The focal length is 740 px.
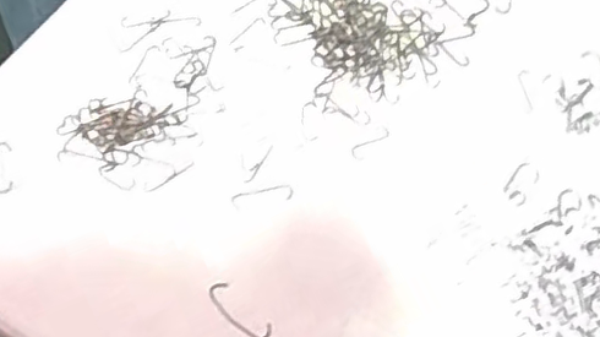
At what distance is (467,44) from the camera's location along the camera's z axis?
23.54 inches

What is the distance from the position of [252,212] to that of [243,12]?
18.3 centimetres

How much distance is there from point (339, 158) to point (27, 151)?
223 mm

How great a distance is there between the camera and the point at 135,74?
0.569 meters

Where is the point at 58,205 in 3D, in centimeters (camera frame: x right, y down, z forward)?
(-16.6, 2.5, 51.2)

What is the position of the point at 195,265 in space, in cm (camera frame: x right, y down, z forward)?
(-7.0, 6.5, 49.4)

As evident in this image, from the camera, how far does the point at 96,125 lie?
0.544 meters

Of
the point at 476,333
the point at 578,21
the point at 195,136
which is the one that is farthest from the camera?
the point at 578,21

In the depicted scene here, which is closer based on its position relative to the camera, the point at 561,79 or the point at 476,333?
the point at 476,333

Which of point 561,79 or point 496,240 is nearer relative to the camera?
point 496,240

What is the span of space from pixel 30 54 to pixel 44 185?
11.9 cm

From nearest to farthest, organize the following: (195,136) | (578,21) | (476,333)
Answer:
1. (476,333)
2. (195,136)
3. (578,21)

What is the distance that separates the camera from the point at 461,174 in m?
0.537

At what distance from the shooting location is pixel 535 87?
0.578 metres

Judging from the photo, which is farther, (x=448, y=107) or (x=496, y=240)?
(x=448, y=107)

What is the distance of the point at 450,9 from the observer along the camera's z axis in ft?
2.028

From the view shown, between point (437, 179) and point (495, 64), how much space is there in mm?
119

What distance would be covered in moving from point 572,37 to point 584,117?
0.251 ft

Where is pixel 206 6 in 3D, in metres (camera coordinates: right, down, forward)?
(-0.076, -0.132, 0.608)

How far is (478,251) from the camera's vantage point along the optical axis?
0.503 m

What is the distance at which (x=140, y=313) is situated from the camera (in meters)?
0.477

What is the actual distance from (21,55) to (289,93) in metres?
0.210

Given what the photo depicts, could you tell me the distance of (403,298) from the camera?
48.1 cm
